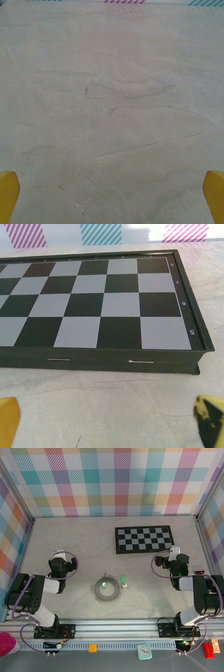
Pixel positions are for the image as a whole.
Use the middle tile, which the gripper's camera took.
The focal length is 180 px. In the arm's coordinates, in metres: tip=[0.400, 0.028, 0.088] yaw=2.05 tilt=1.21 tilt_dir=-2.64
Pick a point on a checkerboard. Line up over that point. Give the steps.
Checkerboard: pixel (73, 303)
Spot straight below the gripper: (112, 443)
Gap right in the picture ≈ -0.038 m
Gap up in the picture ≈ 0.131 m
Picture right, in the arm's axes = (cos(yaw), sin(yaw)) = (cos(2.05), sin(2.05)) = (-0.461, 0.887)
Picture up, in the arm's axes = (-sin(yaw), cos(yaw)) = (-0.887, -0.461)
Move = gap right × picture right + gap up × picture up = -0.038 × (-0.461, 0.887) + 0.131 × (-0.887, -0.461) = (-0.099, -0.094) m
New position = tip + move = (0.400, 0.028) + (-0.099, -0.094) = (0.301, -0.066) m
Length of the move = √((-0.099)² + (-0.094)²) = 0.137 m
Lined up before moving (within 0.02 m)? 0.137 ≥ 0.02, so no
